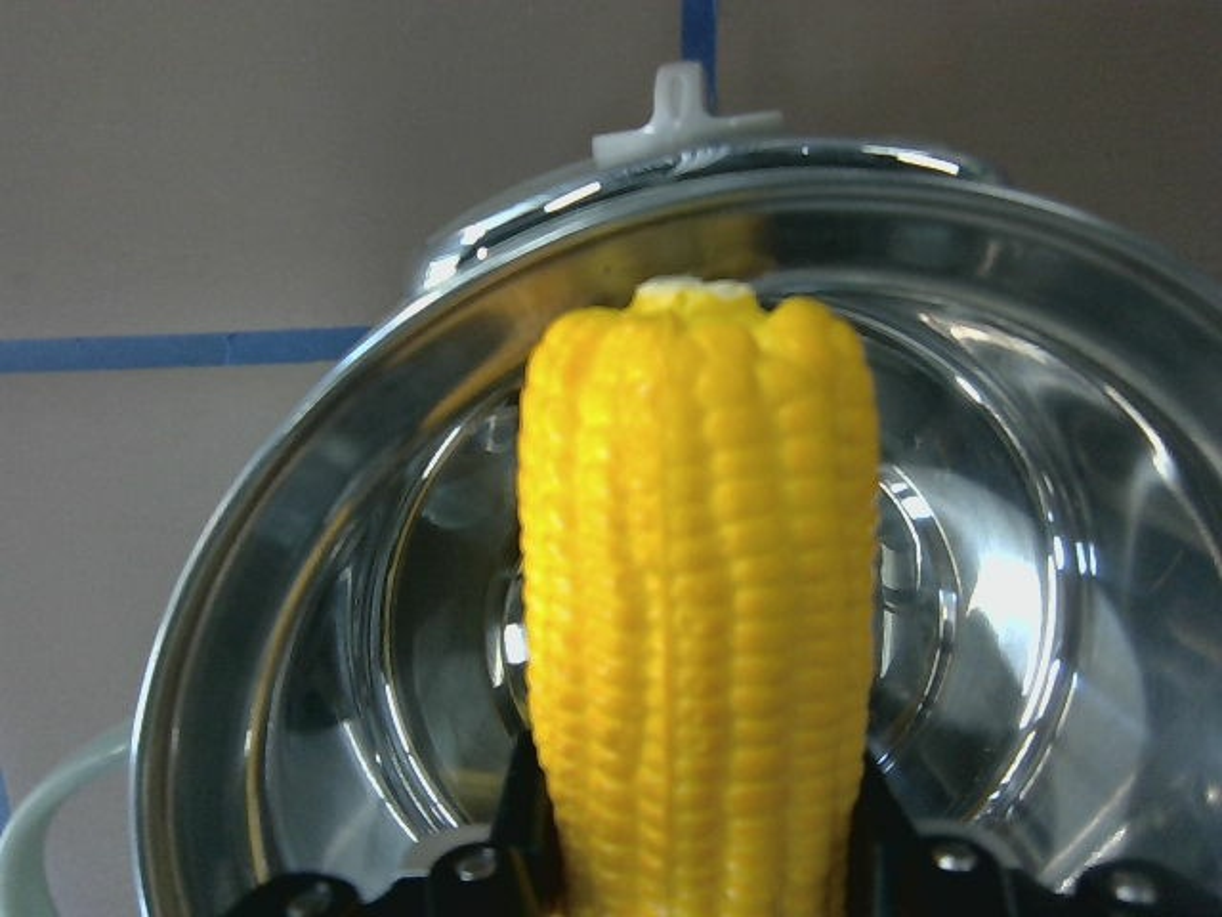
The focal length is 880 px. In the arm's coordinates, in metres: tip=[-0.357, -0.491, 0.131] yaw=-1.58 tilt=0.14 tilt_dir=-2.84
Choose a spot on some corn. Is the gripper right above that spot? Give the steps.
Corn: pixel (697, 449)
Going straight down, the gripper lands at: (684, 778)
Gap right in the image ≈ -0.002 m
Gap up in the image ≈ 0.067 m
Image right, in the arm's axes = (cos(yaw), sin(yaw)) = (cos(-1.58), sin(-1.58)) = (-0.009, -1.000)
Image up, in the arm's axes = (-sin(yaw), cos(yaw)) = (1.000, -0.009)
Move = gap right × image right + gap up × image up = -0.002 × (-0.009, -1.000) + 0.067 × (1.000, -0.009) = (0.067, 0.001) m
Goal = tip + move = (-0.357, -0.491) + (0.067, 0.001) = (-0.290, -0.490) m
Length of the move = √(0.067² + 0.001²) = 0.067 m
Lined up (within 0.02 m)? 0.067 ≥ 0.02, so no
